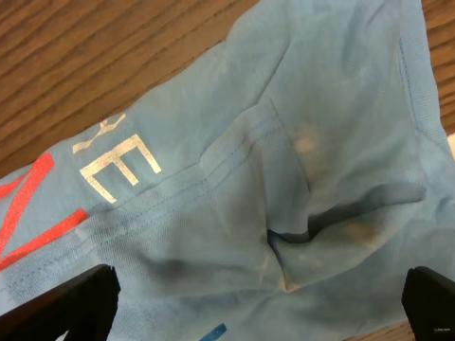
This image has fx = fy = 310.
Approach-axis distance from fingertips to the T-shirt near [262, 193], please.
1: 14 centimetres 2: 3 centimetres 3: 30 centimetres 4: 6 centimetres
4: 6 centimetres

